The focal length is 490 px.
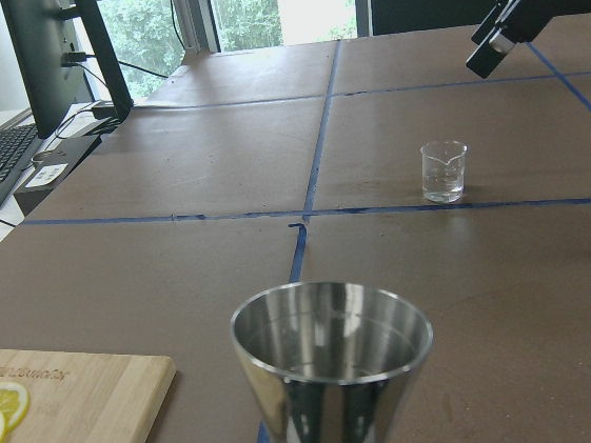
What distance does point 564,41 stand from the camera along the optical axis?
1006 mm

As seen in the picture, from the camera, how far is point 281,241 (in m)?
0.553

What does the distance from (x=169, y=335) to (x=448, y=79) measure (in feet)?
2.337

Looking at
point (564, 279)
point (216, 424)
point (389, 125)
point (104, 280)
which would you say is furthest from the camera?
point (389, 125)

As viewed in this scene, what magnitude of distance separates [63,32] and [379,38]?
71.9 cm

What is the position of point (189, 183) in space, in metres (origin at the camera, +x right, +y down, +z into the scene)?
(-0.153, -0.054, 0.702)

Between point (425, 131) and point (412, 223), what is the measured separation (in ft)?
0.811

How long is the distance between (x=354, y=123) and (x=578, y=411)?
0.557m

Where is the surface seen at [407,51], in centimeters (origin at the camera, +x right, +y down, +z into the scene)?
(24.7, -37.8, 109.5)

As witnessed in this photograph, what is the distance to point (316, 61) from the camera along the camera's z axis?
112.1cm

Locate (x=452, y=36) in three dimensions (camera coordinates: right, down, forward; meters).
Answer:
(0.362, -0.428, 1.142)

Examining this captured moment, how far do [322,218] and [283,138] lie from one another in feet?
0.828

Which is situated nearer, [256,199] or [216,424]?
[216,424]

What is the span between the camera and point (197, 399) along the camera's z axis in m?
0.387

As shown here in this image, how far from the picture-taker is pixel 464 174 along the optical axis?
2.051 feet

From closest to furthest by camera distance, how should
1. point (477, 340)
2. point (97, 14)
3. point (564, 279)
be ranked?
point (477, 340)
point (564, 279)
point (97, 14)

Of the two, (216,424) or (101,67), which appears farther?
(101,67)

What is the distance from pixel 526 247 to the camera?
48.9 cm

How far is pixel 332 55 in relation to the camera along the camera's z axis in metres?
1.153

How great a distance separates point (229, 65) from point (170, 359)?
936mm

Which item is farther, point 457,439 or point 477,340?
point 477,340

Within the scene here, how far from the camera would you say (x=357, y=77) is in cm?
99.0

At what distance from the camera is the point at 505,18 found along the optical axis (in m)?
0.387
